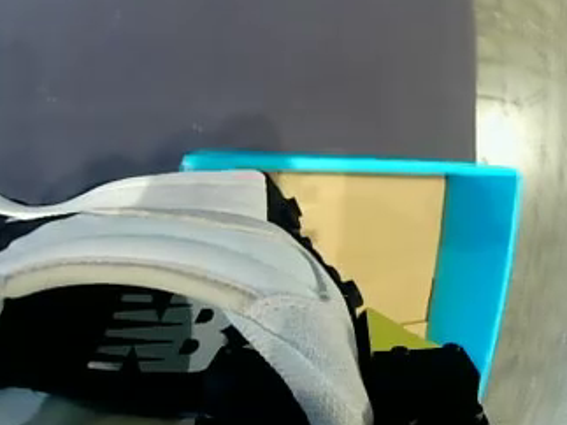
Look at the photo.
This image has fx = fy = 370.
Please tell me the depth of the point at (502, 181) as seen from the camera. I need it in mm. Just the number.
315
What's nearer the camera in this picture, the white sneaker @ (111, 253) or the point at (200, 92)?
white sneaker @ (111, 253)
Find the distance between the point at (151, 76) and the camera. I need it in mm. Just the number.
371
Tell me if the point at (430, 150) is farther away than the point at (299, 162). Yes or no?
Yes.
